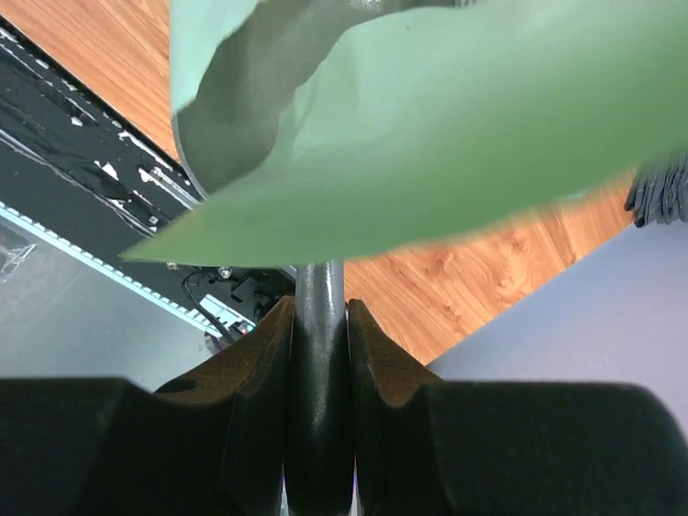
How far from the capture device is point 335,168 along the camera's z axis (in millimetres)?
123

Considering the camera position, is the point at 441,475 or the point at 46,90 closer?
the point at 441,475

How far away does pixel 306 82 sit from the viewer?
12.7 centimetres

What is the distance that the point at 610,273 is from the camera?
1.891ft

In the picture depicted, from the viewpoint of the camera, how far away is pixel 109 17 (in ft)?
0.945

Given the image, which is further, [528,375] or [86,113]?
[528,375]

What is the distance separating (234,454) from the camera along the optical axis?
0.200ft

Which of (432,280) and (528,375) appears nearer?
(432,280)

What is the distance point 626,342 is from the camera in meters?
0.523

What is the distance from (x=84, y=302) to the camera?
0.415 meters

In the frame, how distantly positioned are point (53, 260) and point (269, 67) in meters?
0.360

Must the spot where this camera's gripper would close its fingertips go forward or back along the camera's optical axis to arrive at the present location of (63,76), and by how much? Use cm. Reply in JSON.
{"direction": "forward", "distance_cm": 15.3}

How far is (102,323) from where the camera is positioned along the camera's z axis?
1.429 ft

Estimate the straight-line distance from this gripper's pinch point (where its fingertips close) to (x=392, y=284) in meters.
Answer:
0.367

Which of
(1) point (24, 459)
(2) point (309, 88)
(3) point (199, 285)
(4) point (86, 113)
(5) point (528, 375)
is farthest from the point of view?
(5) point (528, 375)

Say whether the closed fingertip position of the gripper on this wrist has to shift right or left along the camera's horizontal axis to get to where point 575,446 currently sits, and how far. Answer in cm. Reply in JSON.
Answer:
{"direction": "right", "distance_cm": 2.4}

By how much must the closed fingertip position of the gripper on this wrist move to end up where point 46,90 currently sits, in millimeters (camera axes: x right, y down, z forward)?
(-210, -141, 156)

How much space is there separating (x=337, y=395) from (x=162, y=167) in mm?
310

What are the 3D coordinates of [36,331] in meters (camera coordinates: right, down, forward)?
(-0.309, 0.077, 0.419)

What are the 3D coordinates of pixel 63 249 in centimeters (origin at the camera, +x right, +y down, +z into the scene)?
(-25.2, -0.5, 37.6)

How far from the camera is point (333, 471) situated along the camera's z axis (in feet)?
0.362

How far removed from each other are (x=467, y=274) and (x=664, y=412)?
1.691 ft

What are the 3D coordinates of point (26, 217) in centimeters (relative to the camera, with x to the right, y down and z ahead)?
(-26.7, -3.2, 35.1)

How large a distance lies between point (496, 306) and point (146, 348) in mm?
454

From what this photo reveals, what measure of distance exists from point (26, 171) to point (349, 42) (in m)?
0.324

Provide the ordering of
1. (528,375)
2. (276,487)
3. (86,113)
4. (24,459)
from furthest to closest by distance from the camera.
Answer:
(528,375)
(86,113)
(276,487)
(24,459)

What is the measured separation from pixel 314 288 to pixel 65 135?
30.8 centimetres
